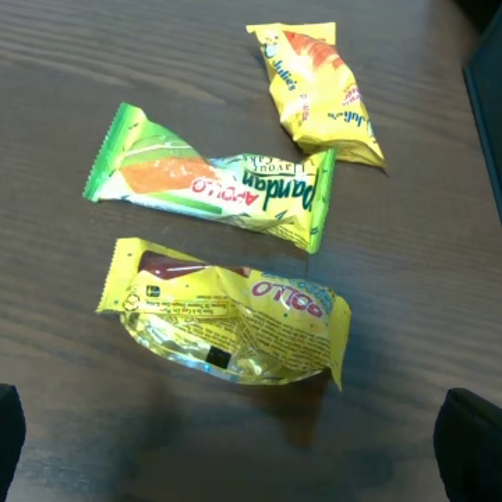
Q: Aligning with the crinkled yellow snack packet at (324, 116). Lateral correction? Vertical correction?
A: 55 mm to the right, 28 mm up.
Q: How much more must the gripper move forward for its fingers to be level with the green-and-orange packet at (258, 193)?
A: ~143 mm.
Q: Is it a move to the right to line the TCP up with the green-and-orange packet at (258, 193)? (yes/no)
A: Yes.
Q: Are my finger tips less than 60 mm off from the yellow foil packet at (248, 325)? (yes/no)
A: No.
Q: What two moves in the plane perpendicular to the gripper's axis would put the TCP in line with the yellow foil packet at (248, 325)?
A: 10 mm to the right, 36 mm down.
